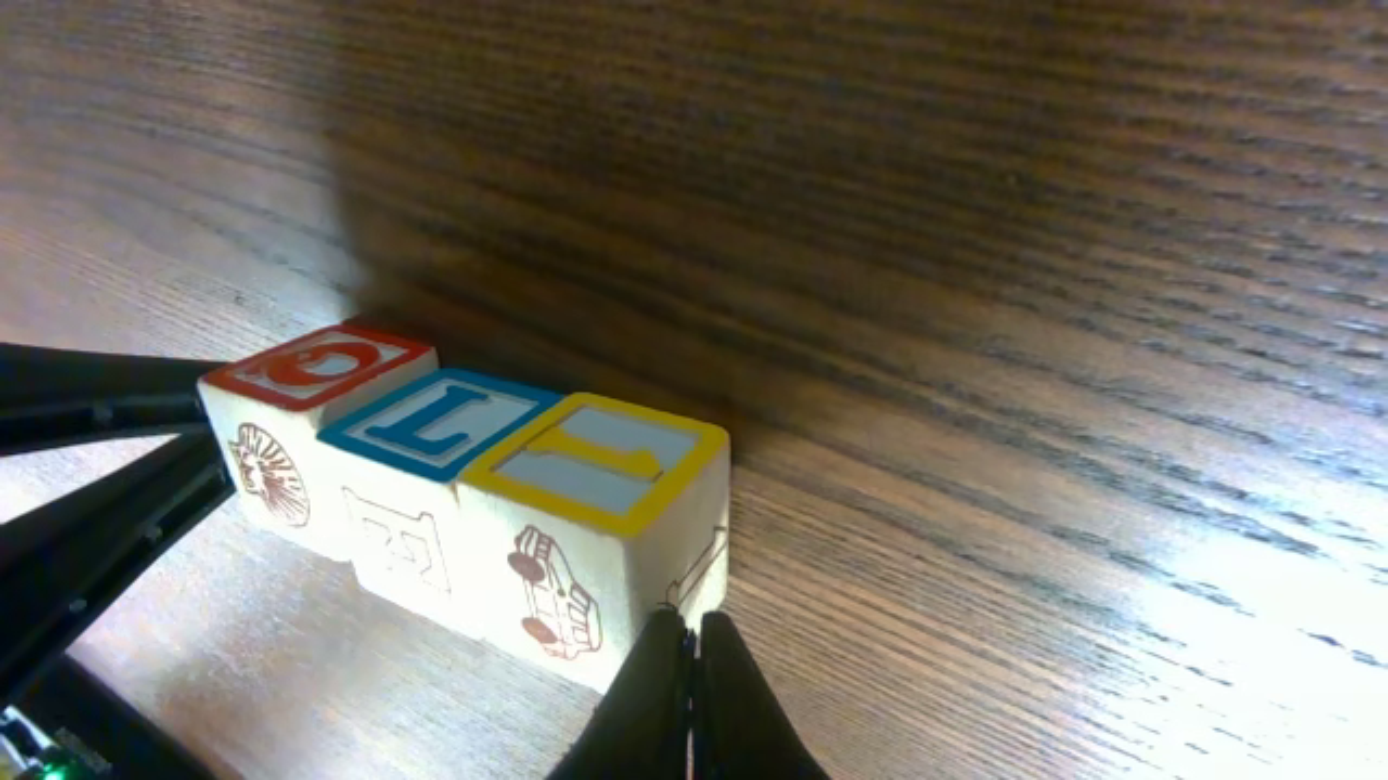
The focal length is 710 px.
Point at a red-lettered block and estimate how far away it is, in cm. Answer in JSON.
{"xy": [291, 388], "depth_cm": 11.6}
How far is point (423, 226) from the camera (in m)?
0.122
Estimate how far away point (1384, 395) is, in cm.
6.8
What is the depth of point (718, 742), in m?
0.061
